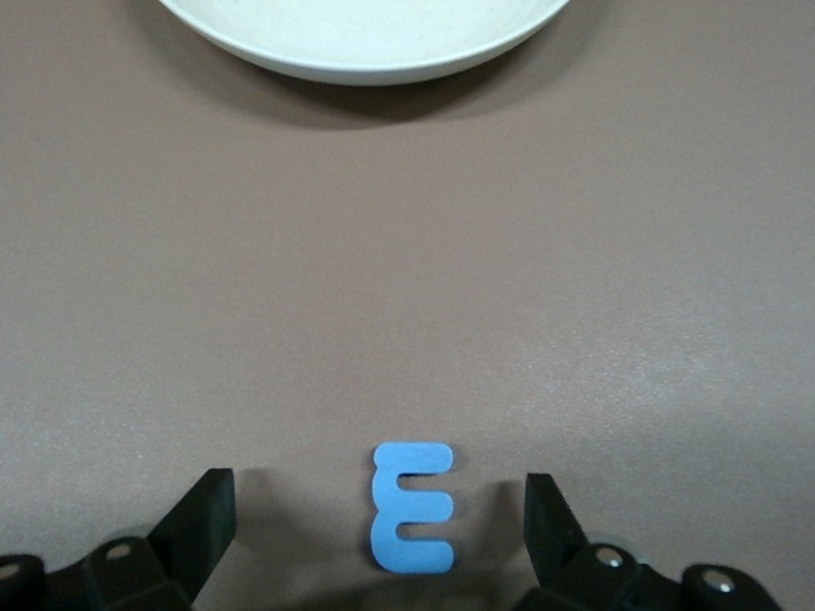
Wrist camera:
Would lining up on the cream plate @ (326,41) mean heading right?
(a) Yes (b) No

b

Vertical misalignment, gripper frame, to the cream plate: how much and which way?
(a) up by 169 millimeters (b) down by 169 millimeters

a

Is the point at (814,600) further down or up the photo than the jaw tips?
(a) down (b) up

a

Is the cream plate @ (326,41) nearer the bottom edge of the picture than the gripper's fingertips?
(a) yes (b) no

b

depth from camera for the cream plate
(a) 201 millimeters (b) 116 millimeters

a

